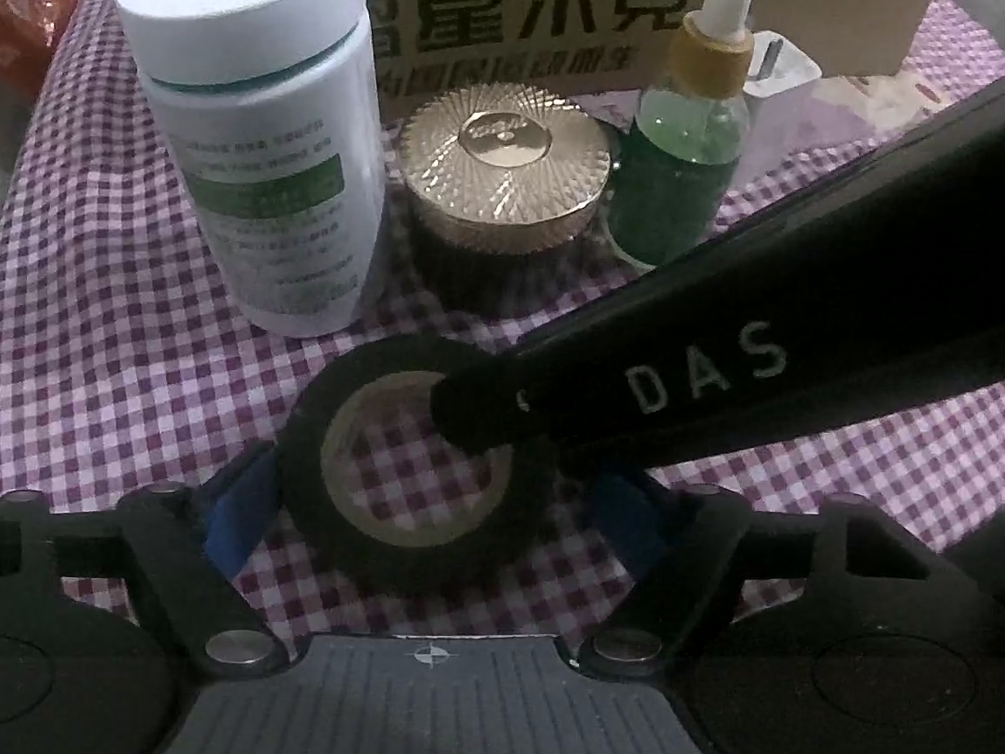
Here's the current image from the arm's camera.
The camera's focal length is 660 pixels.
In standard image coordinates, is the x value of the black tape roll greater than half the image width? No
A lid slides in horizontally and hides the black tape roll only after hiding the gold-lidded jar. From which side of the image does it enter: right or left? Right
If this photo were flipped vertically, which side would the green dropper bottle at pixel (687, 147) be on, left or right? Right
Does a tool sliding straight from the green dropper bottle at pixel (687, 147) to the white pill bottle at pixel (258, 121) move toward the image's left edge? Yes
